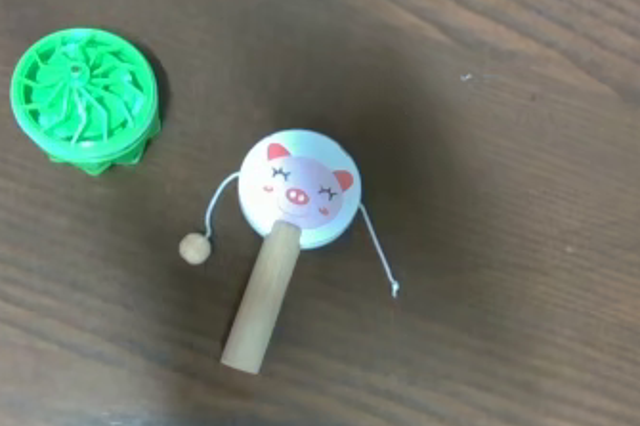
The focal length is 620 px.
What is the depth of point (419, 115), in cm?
27.9
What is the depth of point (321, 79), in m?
0.27
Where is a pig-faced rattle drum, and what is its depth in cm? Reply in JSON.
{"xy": [300, 186], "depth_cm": 25.1}
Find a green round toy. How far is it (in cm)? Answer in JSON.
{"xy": [85, 88], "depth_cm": 22.6}
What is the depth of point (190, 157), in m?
0.26
